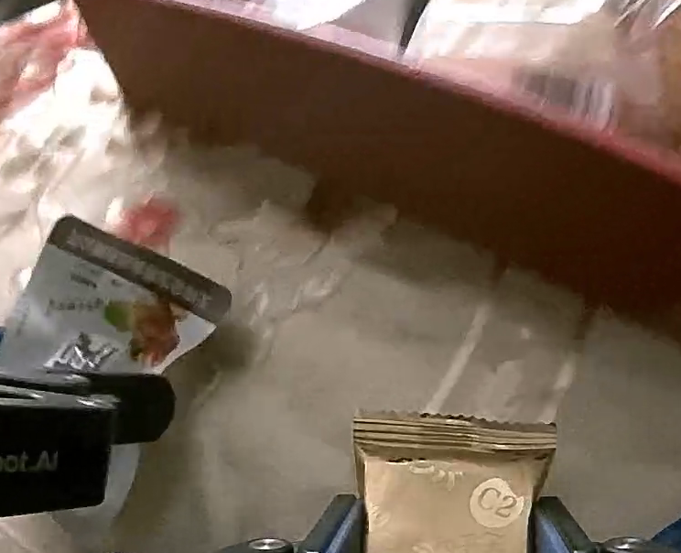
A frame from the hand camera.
The camera is separated from pixel (x=481, y=157) by 17 centimeters.
A straight line from pixel (x=526, y=526) to pixel (x=476, y=16) would be 14 centimeters long.
Pixel (x=476, y=16) appears at a camera distance of 18 centimeters.
Between pixel (x=50, y=113) and pixel (x=481, y=157), the distance is 21 centimeters.
